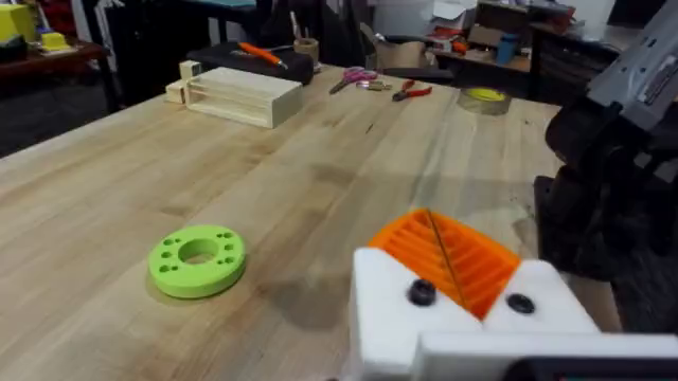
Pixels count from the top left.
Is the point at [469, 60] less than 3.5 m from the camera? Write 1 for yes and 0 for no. 1
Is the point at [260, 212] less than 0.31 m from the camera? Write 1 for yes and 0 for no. 0
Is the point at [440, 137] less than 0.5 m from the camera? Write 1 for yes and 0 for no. 0
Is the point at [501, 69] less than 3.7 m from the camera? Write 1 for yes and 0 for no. 1
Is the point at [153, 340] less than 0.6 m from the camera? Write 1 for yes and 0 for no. 1
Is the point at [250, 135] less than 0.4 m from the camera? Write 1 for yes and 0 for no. 0
